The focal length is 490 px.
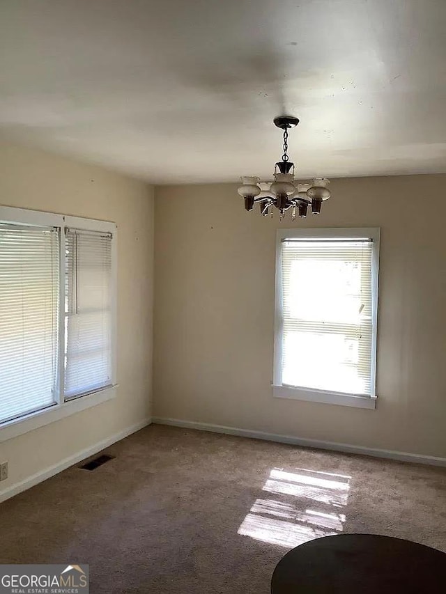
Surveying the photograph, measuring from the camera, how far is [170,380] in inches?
206

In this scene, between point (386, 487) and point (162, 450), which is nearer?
point (386, 487)

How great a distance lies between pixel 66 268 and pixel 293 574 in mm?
2814

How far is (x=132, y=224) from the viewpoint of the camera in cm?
480

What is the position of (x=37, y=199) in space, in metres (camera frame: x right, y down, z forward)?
(-1.37, -0.72, 3.63)

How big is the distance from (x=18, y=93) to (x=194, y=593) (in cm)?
264

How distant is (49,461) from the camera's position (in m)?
3.85

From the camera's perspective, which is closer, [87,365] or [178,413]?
[87,365]

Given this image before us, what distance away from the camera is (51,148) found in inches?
140

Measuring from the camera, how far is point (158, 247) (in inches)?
205

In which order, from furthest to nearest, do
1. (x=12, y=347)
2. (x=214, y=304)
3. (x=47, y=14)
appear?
(x=214, y=304)
(x=12, y=347)
(x=47, y=14)

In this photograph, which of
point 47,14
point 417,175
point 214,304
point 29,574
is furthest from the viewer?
point 214,304

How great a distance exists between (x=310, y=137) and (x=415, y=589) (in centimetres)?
242

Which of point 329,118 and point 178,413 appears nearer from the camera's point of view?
point 329,118

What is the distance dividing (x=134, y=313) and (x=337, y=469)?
7.83ft

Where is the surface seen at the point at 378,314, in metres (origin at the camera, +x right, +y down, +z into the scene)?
(1.37, 0.15, 4.36)

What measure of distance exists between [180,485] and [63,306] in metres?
1.67

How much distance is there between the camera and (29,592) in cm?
250

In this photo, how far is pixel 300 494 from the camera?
12.0ft

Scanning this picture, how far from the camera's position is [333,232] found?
4445mm

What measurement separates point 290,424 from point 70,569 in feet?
8.32

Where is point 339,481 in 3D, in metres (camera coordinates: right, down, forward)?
(0.91, 1.45, 3.88)

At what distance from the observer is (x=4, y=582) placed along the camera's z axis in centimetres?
257
